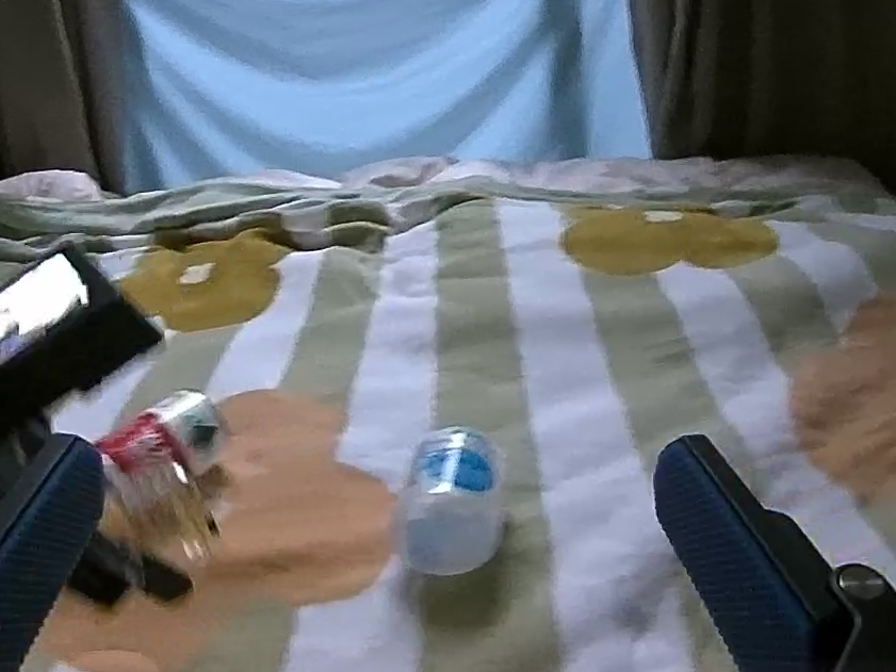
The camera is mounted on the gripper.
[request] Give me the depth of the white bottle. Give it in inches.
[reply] 12.9
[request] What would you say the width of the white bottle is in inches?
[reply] 2.2
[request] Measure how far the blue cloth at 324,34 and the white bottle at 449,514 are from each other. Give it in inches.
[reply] 43.1
